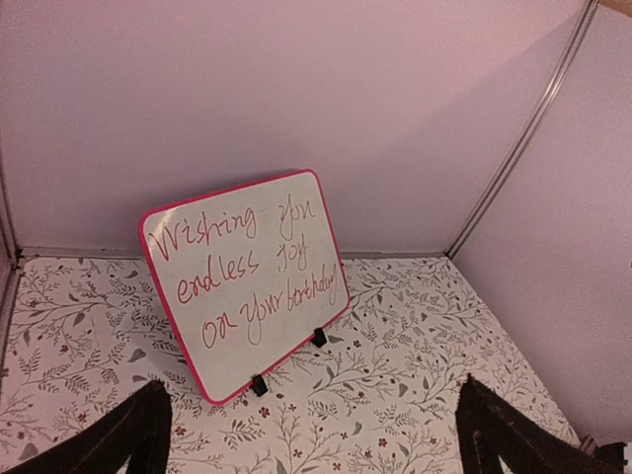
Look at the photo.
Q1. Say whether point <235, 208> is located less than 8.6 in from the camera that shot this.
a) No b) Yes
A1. a) No

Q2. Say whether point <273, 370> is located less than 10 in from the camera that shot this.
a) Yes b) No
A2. b) No

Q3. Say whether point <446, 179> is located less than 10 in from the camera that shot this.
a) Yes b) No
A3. b) No

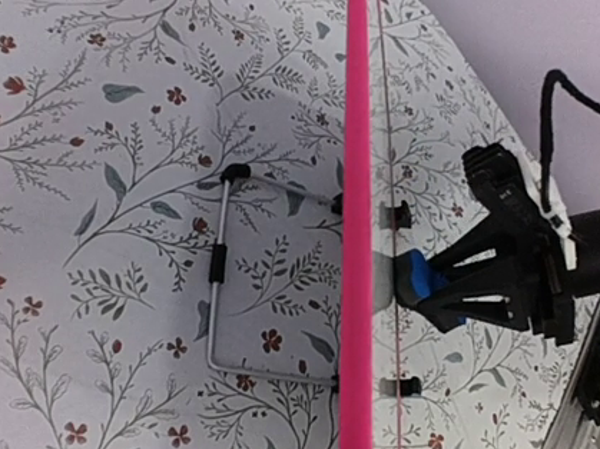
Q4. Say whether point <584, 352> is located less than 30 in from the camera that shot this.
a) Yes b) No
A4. a) Yes

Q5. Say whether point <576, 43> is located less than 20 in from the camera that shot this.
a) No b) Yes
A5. a) No

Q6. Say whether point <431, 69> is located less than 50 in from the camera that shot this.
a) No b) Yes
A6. b) Yes

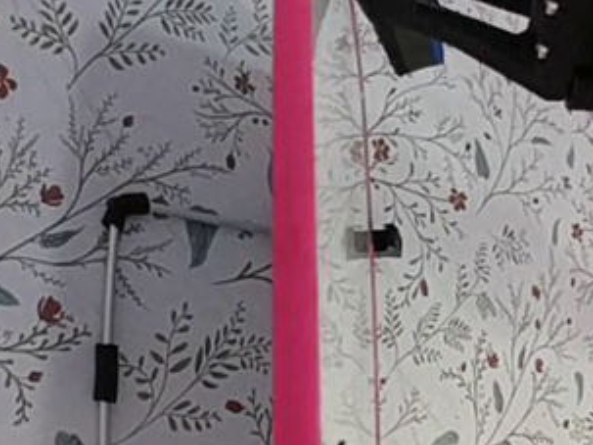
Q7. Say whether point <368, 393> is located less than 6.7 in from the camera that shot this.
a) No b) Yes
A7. a) No

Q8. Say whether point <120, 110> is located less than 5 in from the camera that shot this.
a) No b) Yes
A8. a) No

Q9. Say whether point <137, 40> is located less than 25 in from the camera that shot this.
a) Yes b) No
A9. a) Yes

